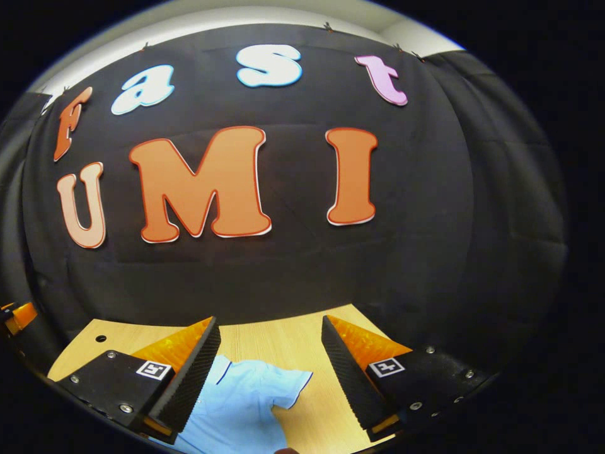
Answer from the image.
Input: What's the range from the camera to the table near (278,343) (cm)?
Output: Around 50.2 cm.
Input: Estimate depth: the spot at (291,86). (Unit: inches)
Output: Around 15.7 in.
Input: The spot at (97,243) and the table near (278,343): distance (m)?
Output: Around 0.658 m.
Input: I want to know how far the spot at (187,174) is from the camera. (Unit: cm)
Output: Around 40.4 cm.
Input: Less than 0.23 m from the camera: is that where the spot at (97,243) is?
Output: No.
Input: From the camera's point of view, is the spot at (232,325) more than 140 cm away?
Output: No.
